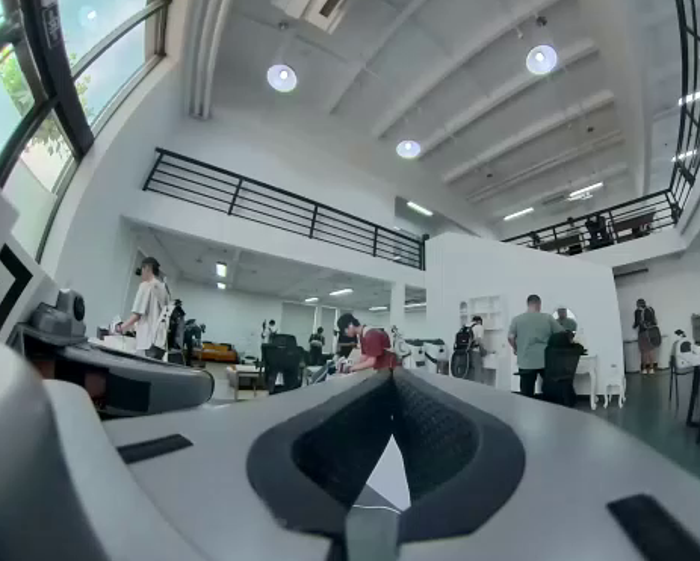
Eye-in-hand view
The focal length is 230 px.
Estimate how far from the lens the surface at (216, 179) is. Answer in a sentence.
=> I'd say 3.46 m.
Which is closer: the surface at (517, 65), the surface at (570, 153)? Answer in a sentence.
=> The surface at (517, 65) is nearer the lens.
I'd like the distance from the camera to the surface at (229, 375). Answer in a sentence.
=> That's 4.28 m.
